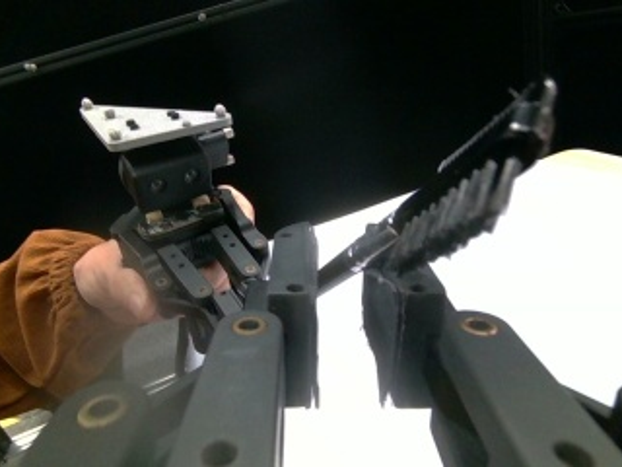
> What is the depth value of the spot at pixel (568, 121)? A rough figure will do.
It's about 109 cm away.
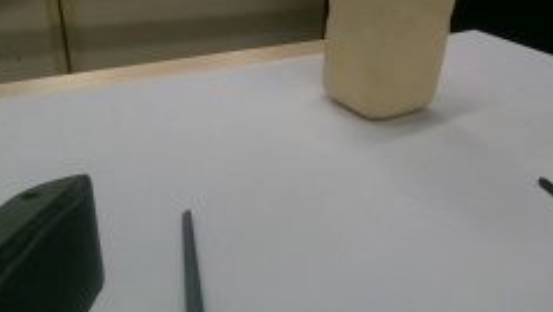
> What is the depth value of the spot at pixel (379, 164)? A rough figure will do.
It's about 36 cm away.
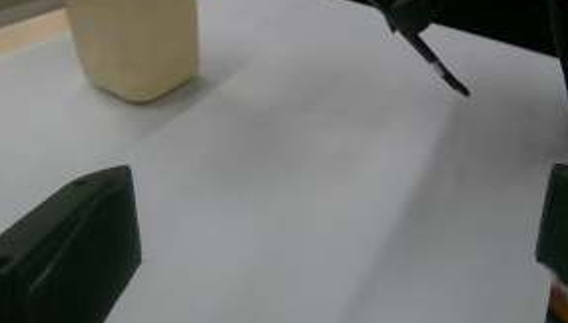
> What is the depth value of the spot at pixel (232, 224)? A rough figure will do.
It's about 28 cm away.
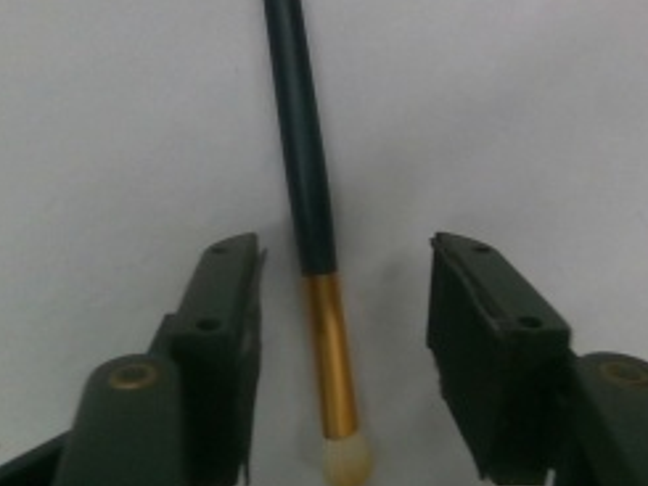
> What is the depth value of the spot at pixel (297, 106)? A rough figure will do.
It's about 11 cm away.
